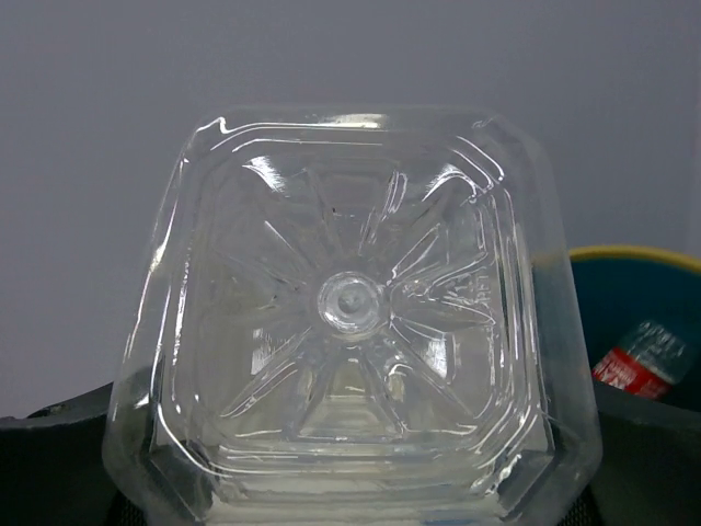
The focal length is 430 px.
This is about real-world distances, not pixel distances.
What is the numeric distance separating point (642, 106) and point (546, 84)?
11.5 cm

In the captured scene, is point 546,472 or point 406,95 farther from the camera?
point 406,95

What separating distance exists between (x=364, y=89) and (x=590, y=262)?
0.982 ft

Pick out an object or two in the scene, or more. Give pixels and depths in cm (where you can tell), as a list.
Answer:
- red-labelled bottle (641, 363): 44.6 cm
- clear plain bottle (351, 308)

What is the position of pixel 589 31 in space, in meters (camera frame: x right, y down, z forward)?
(0.230, -0.238, 0.425)

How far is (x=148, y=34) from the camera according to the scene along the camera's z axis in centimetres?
41.6

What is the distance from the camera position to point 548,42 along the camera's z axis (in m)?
0.43

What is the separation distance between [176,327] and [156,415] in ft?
0.49

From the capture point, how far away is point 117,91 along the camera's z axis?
0.43 metres

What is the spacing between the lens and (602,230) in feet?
1.80

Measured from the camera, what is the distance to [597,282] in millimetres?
464

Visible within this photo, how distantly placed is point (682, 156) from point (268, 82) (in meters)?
0.48

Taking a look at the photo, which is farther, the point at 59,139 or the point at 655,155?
the point at 655,155

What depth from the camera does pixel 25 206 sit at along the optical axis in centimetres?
47.5

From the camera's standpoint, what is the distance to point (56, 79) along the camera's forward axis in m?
0.42

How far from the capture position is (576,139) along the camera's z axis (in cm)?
47.9

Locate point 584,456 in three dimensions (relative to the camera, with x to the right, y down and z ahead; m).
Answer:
(0.040, 0.034, 0.077)
